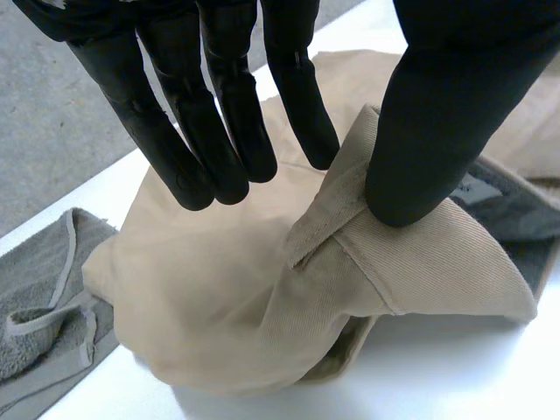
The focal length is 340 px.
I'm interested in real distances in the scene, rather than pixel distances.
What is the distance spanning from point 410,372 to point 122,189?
0.470 metres

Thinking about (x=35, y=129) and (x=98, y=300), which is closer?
(x=98, y=300)

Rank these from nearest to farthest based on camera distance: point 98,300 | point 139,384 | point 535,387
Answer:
point 535,387 → point 139,384 → point 98,300

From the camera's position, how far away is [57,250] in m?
0.408

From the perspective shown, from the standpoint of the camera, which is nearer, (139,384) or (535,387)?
(535,387)

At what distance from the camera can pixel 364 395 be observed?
20.0 cm

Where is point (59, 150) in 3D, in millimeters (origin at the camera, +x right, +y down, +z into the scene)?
(-383, -108, 590)

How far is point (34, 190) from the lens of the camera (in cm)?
58.8

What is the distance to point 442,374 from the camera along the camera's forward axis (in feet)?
0.648

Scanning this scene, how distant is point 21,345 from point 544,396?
343 millimetres

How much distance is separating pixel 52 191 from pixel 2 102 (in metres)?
0.155

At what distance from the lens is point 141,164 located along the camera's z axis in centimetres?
57.9

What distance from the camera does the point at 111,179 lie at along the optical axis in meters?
0.578

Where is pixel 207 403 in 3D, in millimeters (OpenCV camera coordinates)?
(-48, 125, 222)

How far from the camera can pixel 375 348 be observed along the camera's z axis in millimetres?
216

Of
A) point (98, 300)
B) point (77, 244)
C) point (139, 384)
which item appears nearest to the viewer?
point (139, 384)

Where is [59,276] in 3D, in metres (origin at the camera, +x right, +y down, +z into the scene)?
(-0.237, 0.068, 0.364)

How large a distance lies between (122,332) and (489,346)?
0.800 feet

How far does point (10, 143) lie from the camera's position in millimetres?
548

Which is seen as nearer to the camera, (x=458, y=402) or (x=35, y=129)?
(x=458, y=402)

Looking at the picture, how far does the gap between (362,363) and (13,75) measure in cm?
63.4

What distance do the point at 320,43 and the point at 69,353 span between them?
0.698 m

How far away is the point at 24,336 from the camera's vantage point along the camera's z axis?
0.841 ft
